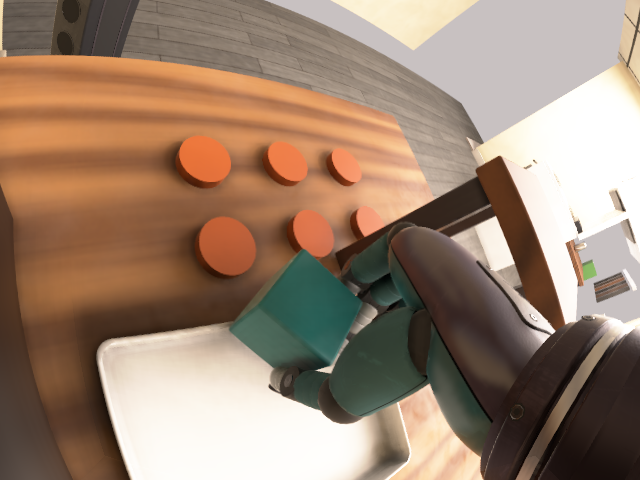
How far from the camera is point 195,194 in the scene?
21.7 centimetres

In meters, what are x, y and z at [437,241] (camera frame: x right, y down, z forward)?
(0.045, 0.001, 0.116)

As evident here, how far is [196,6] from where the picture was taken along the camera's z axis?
154.8 cm

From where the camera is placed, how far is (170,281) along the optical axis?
0.183 m

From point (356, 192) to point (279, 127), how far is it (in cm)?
10.8

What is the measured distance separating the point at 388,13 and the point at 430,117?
1764 mm

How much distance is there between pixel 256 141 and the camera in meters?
0.275

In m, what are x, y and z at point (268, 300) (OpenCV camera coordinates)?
(-0.023, 0.027, 0.142)

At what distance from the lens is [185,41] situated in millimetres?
1382

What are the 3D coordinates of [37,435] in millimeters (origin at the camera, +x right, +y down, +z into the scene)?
(-117, 81, 76)

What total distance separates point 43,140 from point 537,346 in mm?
273

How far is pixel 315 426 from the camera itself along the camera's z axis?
0.661 feet

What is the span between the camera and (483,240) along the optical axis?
9.185ft

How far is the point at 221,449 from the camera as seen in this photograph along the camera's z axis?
6.15 inches

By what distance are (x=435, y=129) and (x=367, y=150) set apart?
129.88 inches

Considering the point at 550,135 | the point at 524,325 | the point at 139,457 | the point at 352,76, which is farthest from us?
the point at 550,135

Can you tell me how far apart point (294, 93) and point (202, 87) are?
0.120 m

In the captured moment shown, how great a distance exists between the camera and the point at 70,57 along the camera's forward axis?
0.176 metres

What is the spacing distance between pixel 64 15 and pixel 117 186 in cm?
60.8

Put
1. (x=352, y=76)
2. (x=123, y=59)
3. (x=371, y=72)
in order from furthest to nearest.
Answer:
(x=371, y=72) → (x=352, y=76) → (x=123, y=59)

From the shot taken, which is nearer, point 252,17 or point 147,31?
point 147,31

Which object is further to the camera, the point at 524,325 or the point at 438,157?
the point at 438,157

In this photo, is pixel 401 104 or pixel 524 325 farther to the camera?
pixel 401 104
